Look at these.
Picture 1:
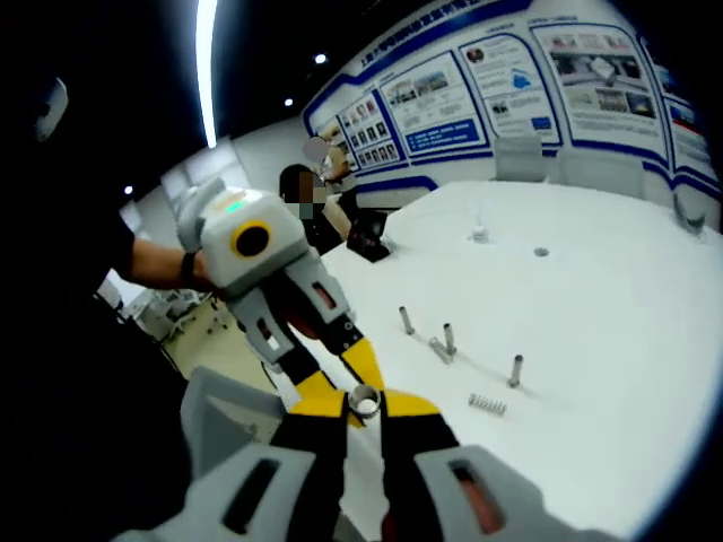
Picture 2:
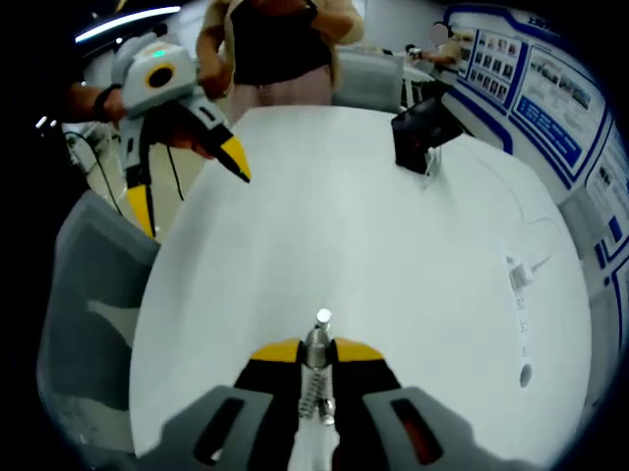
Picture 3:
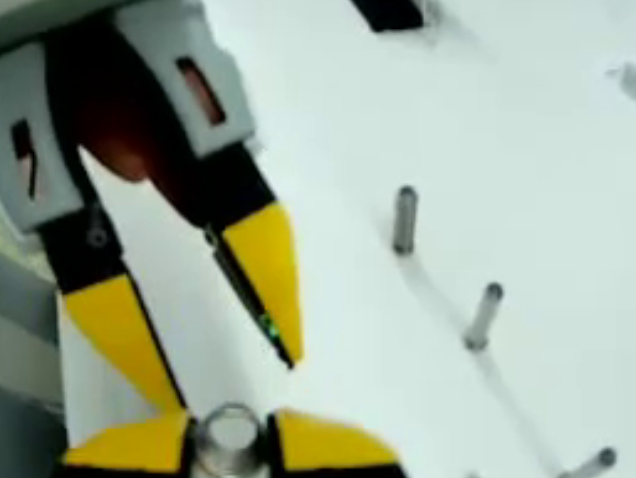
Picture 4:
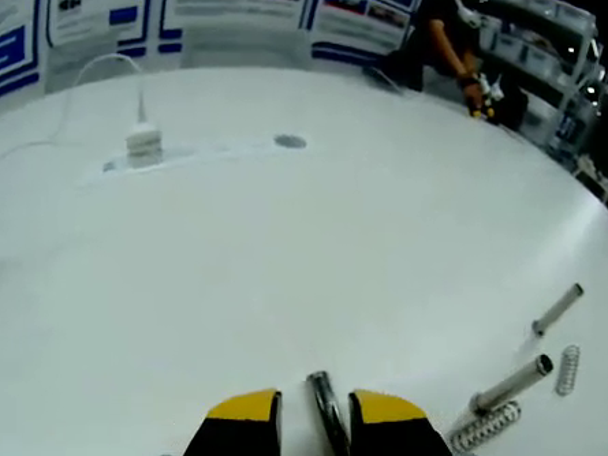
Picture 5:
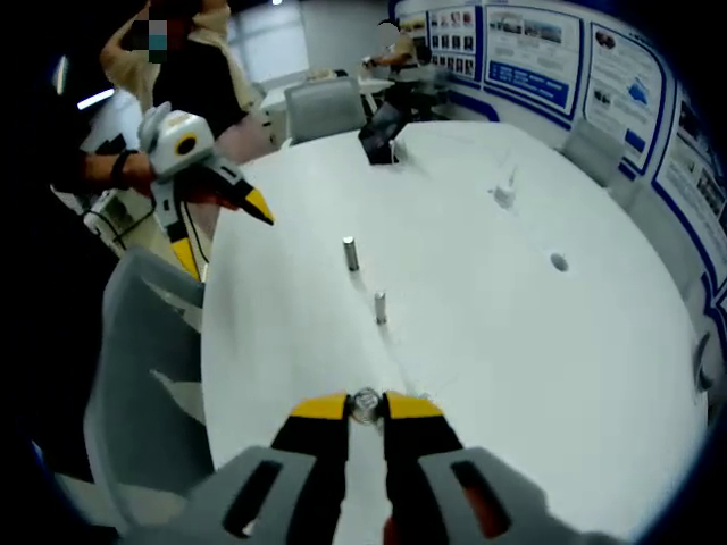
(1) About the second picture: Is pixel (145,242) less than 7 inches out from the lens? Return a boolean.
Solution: False
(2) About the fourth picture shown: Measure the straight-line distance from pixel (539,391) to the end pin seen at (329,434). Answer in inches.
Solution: The direct distance between pixel (539,391) and the end pin seen at (329,434) works out to 6.6 inches.
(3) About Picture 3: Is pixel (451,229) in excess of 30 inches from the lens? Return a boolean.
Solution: False
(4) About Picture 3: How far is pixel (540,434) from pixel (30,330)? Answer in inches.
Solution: Going straight from pixel (540,434) to pixel (30,330) covers 14.4 inches.
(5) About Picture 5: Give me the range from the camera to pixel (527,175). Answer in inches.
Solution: The picture puts pixel (527,175) at a depth of 19.2 inches.
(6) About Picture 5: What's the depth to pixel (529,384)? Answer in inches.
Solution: Along the camera's viewing axis, pixel (529,384) is 8.7 inches out.
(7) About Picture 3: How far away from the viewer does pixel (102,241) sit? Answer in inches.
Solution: Looking through the camera, pixel (102,241) is about 5.4 inches away.
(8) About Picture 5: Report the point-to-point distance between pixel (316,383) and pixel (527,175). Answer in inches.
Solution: Measured point to point, pixel (316,383) and pixel (527,175) are 26.5 inches apart.
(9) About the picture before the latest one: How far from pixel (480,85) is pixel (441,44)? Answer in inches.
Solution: A string stretched from pixel (441,44) to pixel (480,85) would measure 9.5 inches.
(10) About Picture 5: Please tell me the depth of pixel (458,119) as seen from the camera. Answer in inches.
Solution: From the lens, pixel (458,119) is about 96.6 inches away.
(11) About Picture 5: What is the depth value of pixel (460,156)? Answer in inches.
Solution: The camera is separated from pixel (460,156) by 21.3 inches.
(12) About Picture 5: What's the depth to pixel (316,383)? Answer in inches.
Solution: The camera depth at pixel (316,383) is 9.9 inches.
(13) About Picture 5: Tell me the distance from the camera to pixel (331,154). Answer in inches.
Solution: The camera is separated from pixel (331,154) by 23.0 inches.
